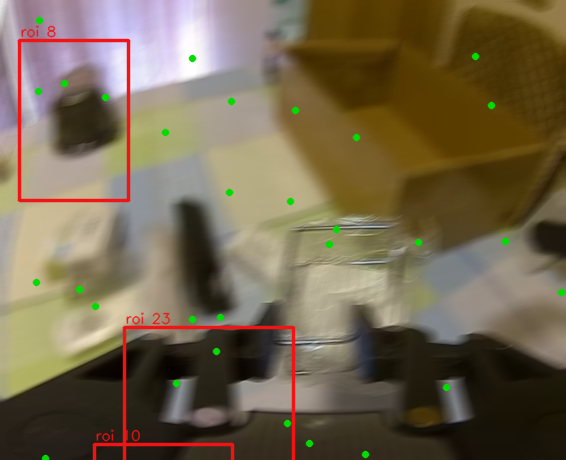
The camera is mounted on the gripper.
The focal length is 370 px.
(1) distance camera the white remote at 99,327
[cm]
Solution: 30.1
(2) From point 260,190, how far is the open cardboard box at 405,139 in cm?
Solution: 25.7
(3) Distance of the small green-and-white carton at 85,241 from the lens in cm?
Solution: 32.2
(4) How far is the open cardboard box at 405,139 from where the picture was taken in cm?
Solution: 54.7
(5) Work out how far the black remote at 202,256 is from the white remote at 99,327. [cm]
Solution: 12.3
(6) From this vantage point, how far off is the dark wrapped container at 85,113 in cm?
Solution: 49.0
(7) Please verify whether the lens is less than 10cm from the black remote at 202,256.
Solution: no
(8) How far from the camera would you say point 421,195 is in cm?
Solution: 29.6
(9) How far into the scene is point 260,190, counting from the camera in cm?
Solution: 45.7
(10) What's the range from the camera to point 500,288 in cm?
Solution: 34.5
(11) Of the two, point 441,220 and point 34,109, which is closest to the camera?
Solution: point 441,220
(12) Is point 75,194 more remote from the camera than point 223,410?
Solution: yes
